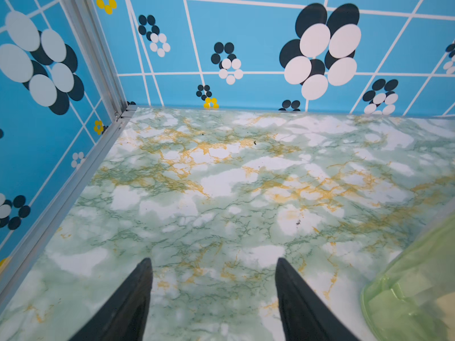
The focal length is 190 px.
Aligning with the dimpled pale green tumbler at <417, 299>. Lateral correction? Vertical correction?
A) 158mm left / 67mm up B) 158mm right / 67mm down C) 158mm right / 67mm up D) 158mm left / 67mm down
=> B)
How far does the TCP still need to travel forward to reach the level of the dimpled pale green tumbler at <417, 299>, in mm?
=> 23mm.
